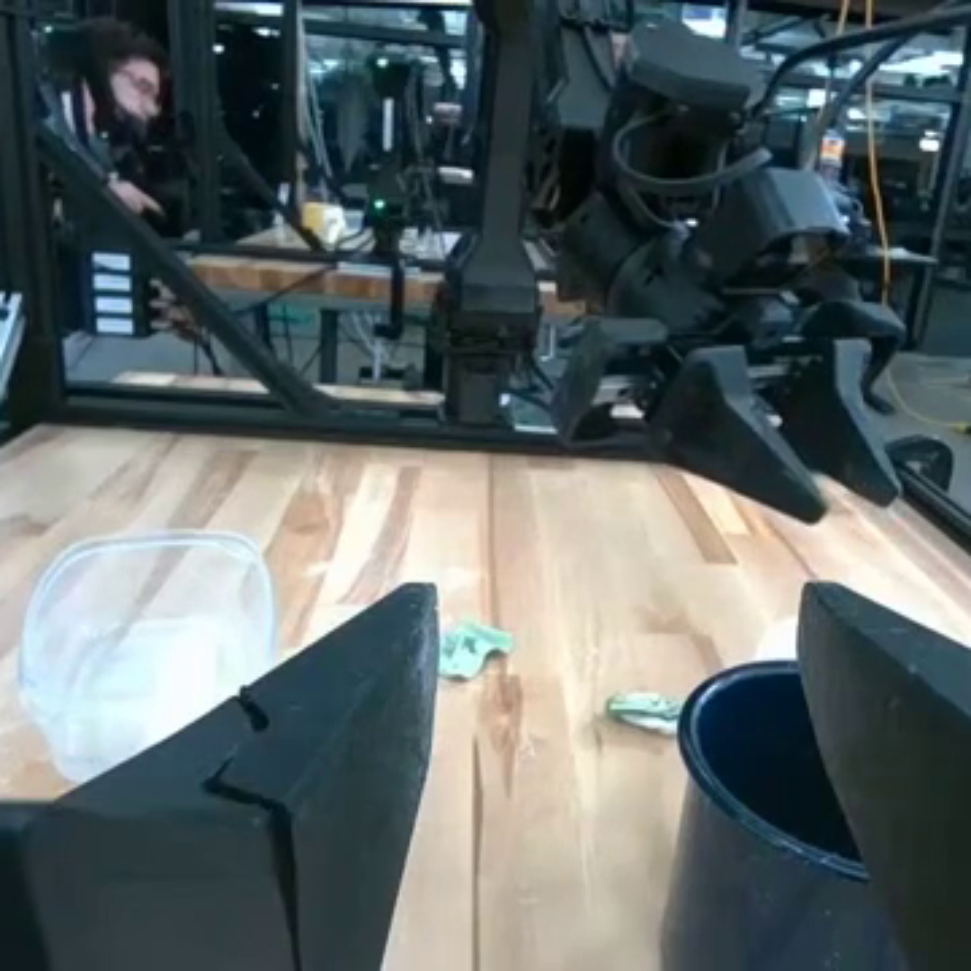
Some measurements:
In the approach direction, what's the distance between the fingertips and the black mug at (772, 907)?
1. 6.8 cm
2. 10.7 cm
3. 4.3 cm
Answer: 3.
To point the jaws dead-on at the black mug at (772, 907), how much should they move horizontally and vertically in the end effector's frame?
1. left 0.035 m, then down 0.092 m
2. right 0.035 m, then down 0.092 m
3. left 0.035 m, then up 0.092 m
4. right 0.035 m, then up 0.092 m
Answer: 2.
